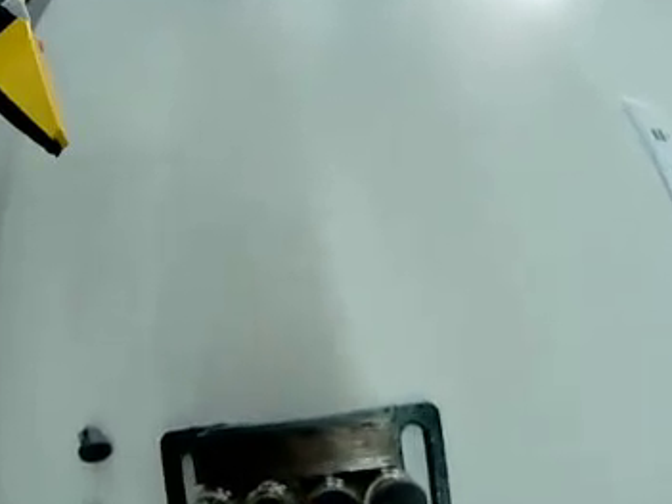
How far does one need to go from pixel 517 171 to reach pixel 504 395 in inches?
5.54

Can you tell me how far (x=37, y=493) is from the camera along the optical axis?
154 millimetres

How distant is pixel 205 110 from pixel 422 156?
144 millimetres

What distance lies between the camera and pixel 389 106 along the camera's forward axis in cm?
25.7

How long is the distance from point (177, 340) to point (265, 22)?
0.258 metres

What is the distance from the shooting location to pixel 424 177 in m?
0.235

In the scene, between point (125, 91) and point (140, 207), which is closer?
point (140, 207)

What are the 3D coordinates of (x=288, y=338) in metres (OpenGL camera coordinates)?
(-0.024, -0.042, -0.196)

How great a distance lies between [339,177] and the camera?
233 mm

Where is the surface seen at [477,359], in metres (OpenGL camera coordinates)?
(0.073, -0.053, -0.194)

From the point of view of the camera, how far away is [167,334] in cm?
19.4

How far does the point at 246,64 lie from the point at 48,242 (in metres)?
0.183

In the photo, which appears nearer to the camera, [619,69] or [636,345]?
[636,345]

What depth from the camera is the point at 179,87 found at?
0.263 metres

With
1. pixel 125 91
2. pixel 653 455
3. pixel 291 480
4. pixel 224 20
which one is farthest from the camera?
pixel 224 20

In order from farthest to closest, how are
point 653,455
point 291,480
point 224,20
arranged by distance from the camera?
point 224,20 > point 653,455 > point 291,480

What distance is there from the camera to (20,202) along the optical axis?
227 mm

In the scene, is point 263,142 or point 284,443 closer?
point 284,443

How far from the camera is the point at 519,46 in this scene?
0.298 metres

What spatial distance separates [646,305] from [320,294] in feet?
0.700

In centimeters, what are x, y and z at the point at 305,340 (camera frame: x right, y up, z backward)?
(-1.5, -4.3, -19.5)

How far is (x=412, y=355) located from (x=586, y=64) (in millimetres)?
326

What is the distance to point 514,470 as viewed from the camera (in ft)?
0.564
